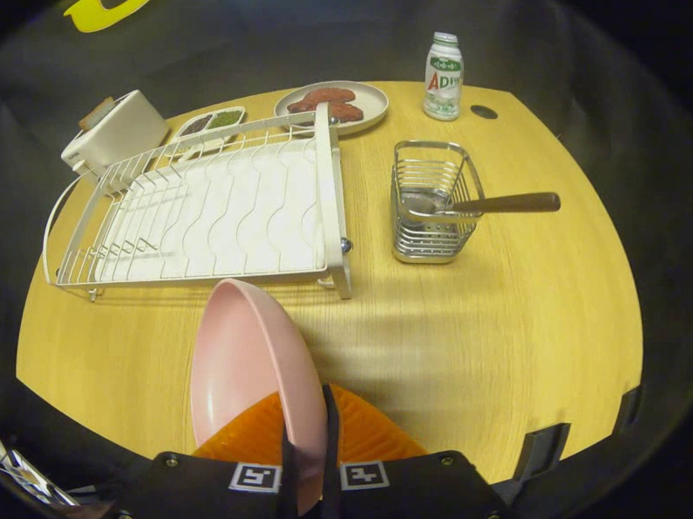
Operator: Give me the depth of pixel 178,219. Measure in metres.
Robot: 0.355 m
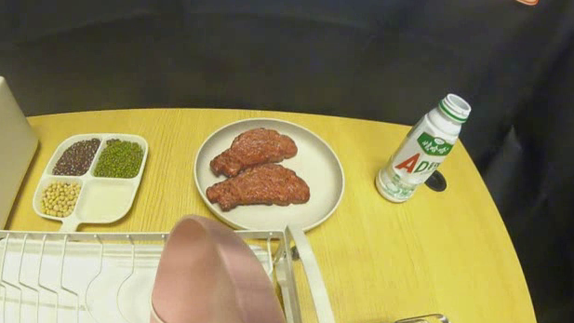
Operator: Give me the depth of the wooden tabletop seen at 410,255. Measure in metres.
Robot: 0.374 m
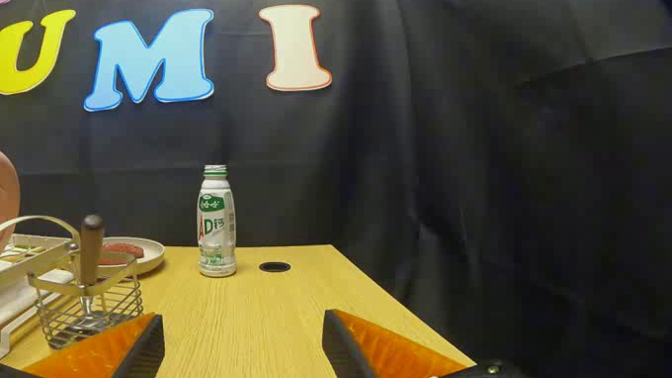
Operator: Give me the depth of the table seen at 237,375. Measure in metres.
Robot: 0.214 m
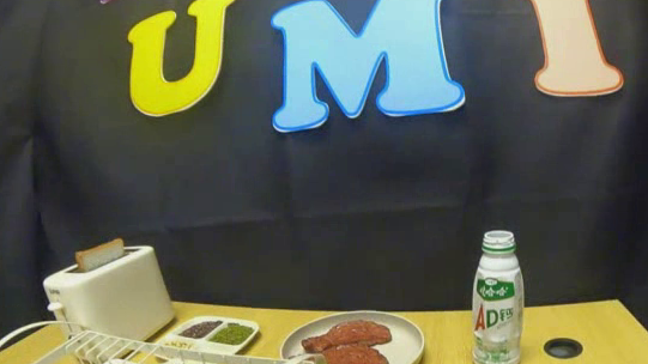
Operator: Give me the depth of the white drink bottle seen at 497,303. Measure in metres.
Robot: 0.379 m
